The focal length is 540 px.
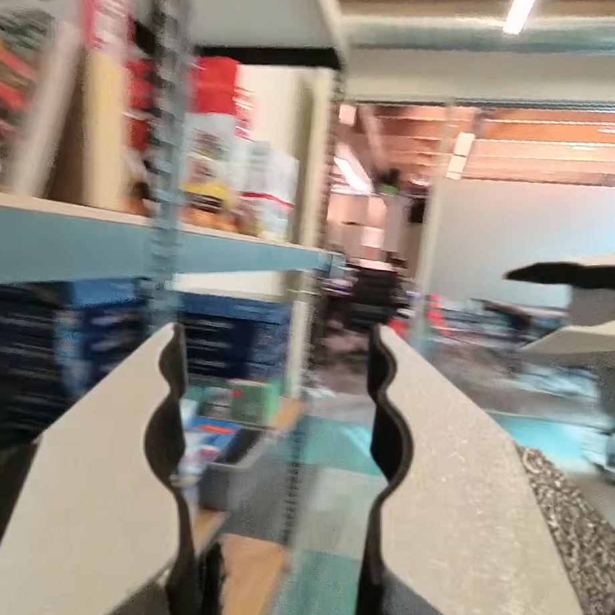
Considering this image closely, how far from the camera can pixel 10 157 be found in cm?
41.2

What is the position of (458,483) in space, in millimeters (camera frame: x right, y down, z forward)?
(24, 29, 83)

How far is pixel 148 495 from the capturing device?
77 millimetres

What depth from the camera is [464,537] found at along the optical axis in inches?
2.88

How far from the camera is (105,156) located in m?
0.518

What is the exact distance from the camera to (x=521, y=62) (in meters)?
4.338

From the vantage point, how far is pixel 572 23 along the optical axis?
349.6 centimetres

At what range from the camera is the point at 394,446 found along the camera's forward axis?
9.8 centimetres

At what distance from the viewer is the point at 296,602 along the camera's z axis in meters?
1.710

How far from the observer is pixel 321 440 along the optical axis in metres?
3.491
